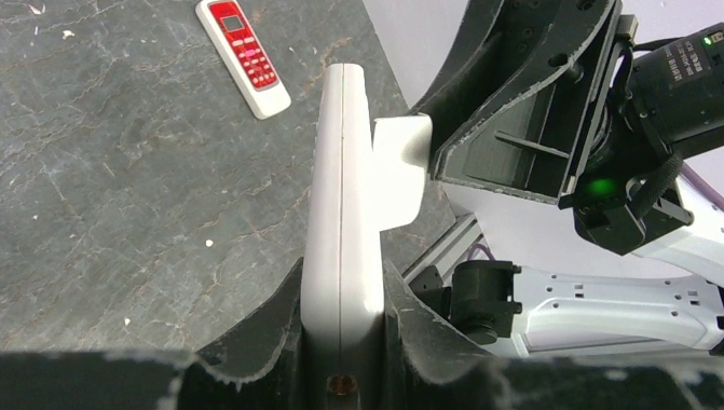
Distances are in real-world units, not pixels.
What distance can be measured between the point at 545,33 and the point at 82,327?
0.339 metres

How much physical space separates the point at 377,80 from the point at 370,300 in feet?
2.196

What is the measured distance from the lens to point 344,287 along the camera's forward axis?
0.301 feet

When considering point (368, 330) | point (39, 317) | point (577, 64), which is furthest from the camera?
point (39, 317)

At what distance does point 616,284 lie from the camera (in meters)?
0.493

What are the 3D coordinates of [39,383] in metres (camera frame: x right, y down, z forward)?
(-0.023, 0.013, 0.033)

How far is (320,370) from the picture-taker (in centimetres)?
9.4

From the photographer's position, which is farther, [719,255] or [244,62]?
[244,62]

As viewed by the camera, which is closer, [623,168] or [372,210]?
[372,210]

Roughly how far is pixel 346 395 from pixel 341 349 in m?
0.013

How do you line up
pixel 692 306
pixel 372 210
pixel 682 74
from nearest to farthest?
pixel 372 210, pixel 682 74, pixel 692 306

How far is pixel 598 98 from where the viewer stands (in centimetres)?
22.7

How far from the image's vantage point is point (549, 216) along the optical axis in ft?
2.580

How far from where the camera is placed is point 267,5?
56.9 cm

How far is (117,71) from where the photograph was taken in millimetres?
388

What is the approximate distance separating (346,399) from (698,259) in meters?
0.386

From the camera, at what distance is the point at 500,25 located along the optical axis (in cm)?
23.9

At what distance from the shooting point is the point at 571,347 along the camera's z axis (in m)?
0.507

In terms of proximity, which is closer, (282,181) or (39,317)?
(39,317)

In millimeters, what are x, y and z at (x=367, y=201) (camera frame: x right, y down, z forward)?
(1, -1, 112)

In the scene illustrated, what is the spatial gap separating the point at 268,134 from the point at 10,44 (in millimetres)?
238

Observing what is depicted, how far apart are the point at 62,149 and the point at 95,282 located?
10.2 centimetres

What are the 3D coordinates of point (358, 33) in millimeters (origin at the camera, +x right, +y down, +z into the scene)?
(-5, -265, 723)
